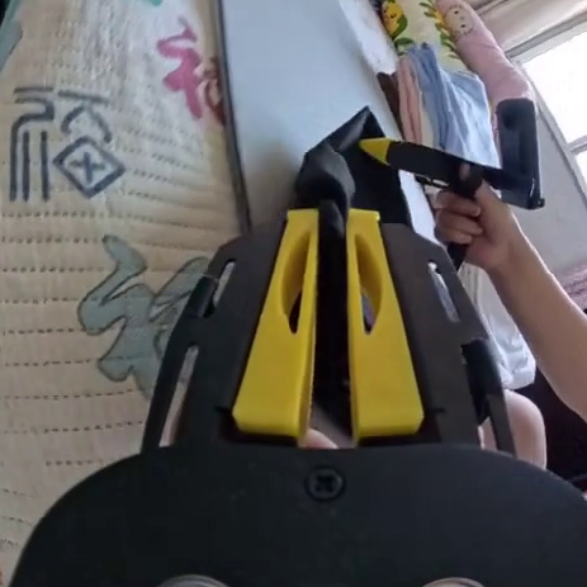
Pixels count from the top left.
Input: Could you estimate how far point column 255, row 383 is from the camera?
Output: Around 75 millimeters
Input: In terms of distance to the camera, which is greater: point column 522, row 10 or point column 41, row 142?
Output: Point column 522, row 10
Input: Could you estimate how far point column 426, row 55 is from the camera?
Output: Around 771 millimeters
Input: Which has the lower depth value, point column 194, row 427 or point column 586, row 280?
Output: Point column 194, row 427
